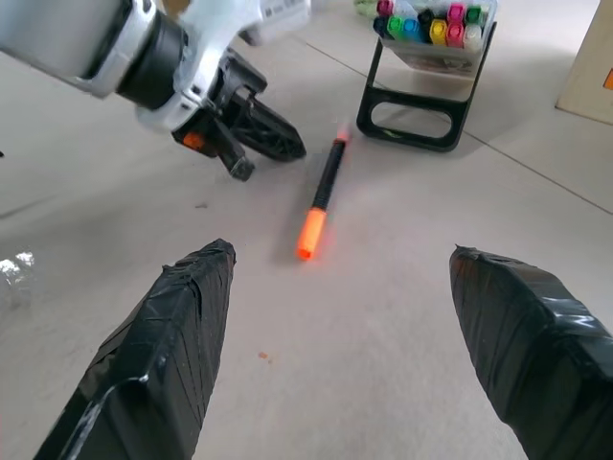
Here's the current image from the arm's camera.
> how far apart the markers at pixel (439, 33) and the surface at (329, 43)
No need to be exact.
Estimated: 23 centimeters.
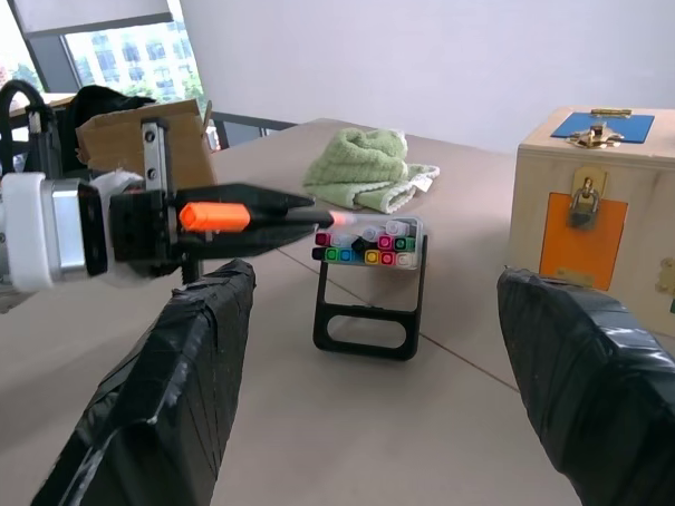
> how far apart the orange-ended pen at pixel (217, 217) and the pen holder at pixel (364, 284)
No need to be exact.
Estimated: 21 centimeters.
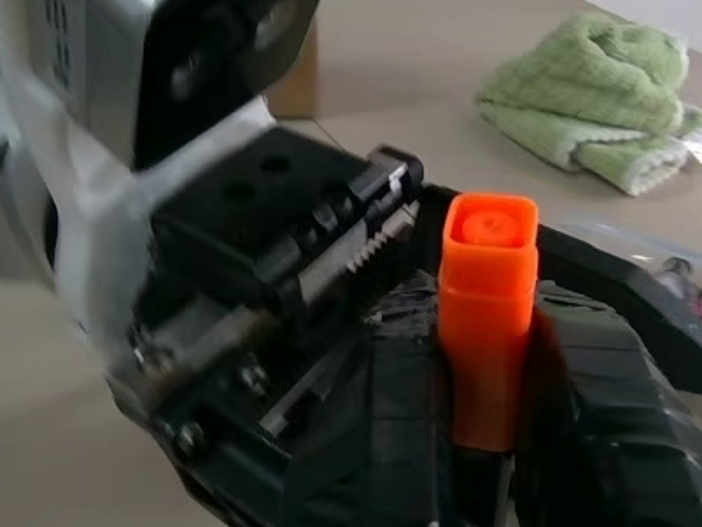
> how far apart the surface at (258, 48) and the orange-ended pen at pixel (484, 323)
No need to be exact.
Estimated: 7 centimeters.
